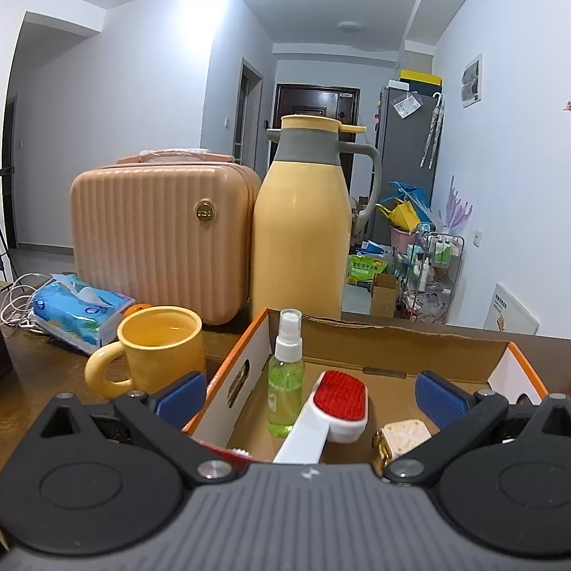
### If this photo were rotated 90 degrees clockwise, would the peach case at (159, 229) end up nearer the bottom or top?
top

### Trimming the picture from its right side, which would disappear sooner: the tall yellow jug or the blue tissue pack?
the tall yellow jug

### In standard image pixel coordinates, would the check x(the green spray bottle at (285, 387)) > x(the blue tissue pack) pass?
yes

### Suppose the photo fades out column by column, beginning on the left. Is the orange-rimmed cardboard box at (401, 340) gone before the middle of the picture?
no

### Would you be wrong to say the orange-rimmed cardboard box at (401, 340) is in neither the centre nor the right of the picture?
yes

